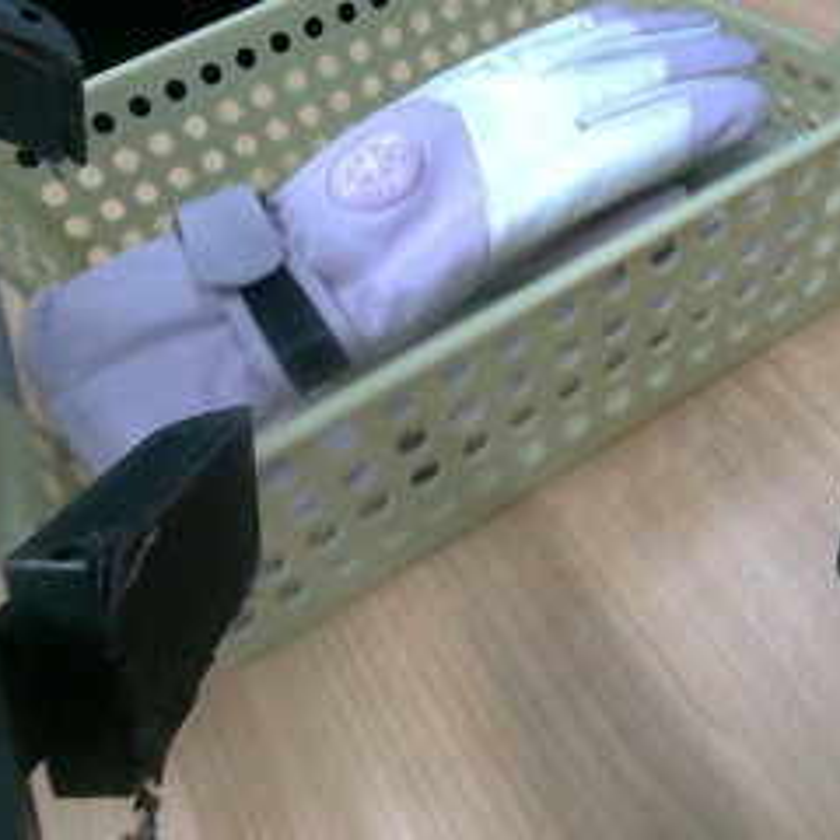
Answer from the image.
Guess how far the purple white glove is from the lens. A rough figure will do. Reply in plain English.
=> The purple white glove lies at roughly 8in from the camera.
